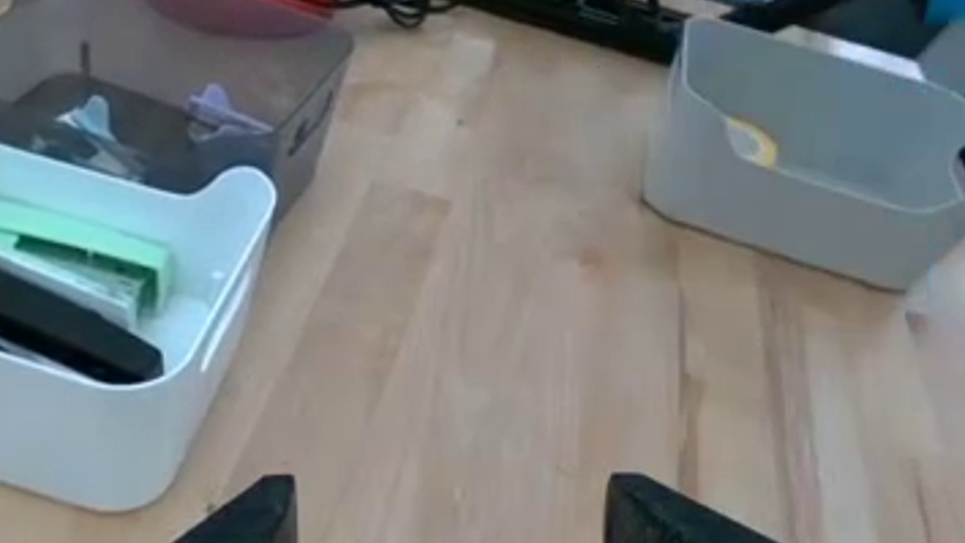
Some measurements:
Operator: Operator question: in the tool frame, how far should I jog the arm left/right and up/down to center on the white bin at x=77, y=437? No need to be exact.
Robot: Left: 4in; down: 3in.
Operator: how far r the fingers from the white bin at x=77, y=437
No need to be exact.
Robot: 9in.
